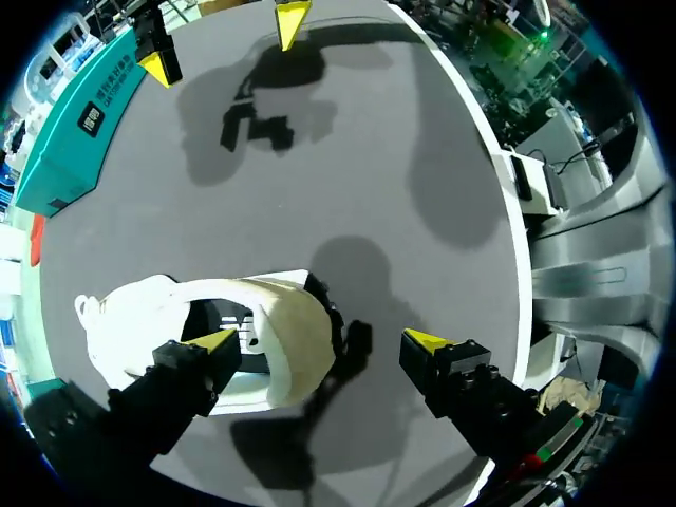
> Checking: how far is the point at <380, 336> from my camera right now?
19.5 centimeters from the camera.
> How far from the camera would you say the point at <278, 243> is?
20.2 centimeters, roughly.
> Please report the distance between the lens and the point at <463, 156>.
23.0 centimeters.
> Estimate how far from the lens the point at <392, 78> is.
Depth: 24.4 centimeters.
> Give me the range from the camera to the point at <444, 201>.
It's about 21.8 centimeters away.
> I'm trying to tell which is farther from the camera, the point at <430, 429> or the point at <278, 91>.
The point at <278, 91>, it's more distant.
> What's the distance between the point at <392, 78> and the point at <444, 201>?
Roughly 20.2 centimeters.
